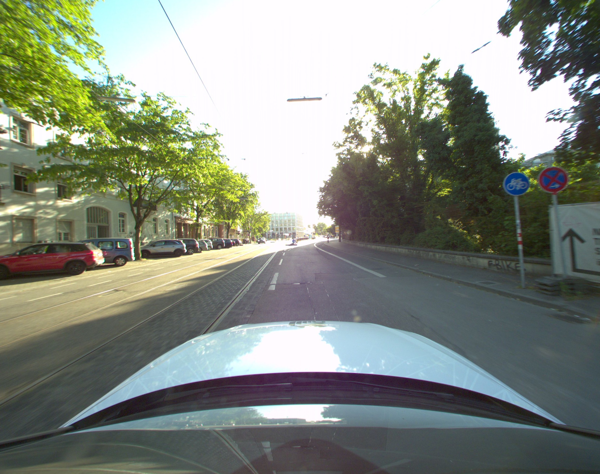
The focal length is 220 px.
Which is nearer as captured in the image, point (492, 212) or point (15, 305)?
point (15, 305)

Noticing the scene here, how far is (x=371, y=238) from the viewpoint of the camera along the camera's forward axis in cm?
2364

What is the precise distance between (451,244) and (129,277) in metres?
15.6

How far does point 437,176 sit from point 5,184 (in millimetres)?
24272

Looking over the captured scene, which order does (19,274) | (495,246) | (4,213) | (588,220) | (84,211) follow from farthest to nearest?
(84,211)
(4,213)
(19,274)
(495,246)
(588,220)

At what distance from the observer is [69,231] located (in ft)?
55.5

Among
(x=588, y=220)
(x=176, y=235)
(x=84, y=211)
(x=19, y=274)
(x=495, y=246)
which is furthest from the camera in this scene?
(x=176, y=235)

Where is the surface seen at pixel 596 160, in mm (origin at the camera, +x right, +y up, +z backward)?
(8070, 2054, -6205)

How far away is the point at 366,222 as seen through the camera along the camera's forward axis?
25.1m

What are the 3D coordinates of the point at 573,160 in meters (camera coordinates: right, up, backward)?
(7.88, 2.17, -6.57)

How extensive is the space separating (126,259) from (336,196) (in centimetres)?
1840

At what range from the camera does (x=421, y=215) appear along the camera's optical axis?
14985 millimetres

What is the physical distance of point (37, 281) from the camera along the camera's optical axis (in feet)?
32.1

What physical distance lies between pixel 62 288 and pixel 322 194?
91.2 ft

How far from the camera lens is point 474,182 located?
9.81m

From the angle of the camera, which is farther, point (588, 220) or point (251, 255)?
point (251, 255)

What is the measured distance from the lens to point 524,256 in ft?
24.1

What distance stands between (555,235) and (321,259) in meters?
10.5

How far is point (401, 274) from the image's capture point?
8828 mm

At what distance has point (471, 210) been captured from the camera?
34.9 feet

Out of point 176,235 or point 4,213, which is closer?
point 4,213

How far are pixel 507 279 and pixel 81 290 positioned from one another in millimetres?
13946

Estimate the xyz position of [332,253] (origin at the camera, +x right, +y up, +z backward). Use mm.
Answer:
(2478, -1540, -19570)
